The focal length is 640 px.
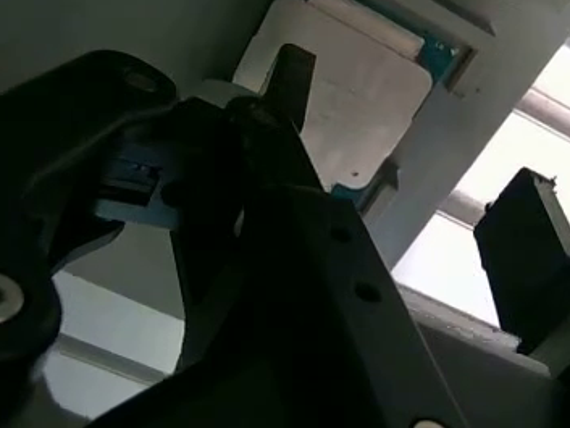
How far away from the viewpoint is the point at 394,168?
0.573ft

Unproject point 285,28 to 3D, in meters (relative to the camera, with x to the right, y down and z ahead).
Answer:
(0.000, -0.043, 0.148)

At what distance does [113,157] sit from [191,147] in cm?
1.2

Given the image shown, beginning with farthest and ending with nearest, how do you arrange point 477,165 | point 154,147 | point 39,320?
1. point 477,165
2. point 154,147
3. point 39,320

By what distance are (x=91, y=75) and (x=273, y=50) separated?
59mm

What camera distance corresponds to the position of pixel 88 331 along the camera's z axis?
24.1 cm

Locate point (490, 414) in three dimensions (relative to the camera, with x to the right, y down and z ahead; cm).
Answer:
(2.5, 2.5, 7.7)

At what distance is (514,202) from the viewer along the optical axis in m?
0.14

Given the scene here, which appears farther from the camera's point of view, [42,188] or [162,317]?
[162,317]

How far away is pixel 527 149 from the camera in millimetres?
177

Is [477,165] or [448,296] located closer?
[477,165]

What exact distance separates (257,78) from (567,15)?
79mm

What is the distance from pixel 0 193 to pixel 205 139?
1.52 inches

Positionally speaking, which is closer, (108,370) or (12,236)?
(12,236)

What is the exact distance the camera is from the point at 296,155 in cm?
10.5

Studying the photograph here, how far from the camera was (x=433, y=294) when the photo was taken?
0.694 ft

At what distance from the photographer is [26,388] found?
6.5 cm

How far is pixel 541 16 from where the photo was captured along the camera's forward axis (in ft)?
0.49

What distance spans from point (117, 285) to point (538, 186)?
0.466ft

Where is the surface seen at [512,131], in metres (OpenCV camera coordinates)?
(0.065, -0.023, 0.174)

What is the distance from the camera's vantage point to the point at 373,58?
148 millimetres

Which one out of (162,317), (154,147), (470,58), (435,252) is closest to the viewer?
(154,147)

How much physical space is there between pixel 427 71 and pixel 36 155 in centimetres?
9.5
